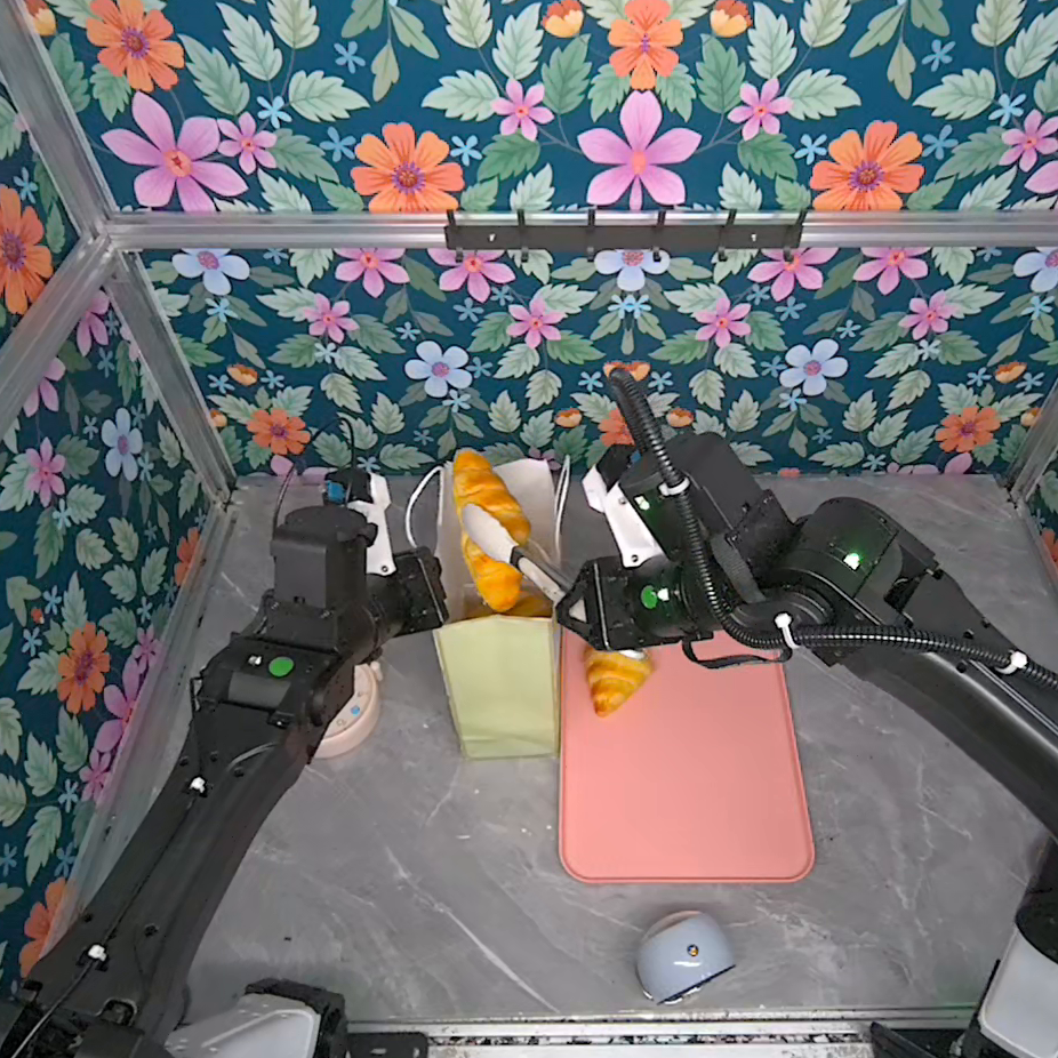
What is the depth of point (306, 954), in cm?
83.5
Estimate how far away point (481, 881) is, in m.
0.880
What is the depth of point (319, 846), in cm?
90.7
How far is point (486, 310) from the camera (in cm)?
104.9
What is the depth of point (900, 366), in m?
1.123
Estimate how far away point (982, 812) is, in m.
0.918
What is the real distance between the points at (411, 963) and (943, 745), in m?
0.632
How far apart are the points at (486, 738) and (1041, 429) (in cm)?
87.3
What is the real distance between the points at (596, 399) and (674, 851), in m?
0.603
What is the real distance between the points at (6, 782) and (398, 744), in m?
0.388
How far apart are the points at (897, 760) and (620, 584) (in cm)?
54.7
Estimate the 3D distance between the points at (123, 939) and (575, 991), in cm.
50.8
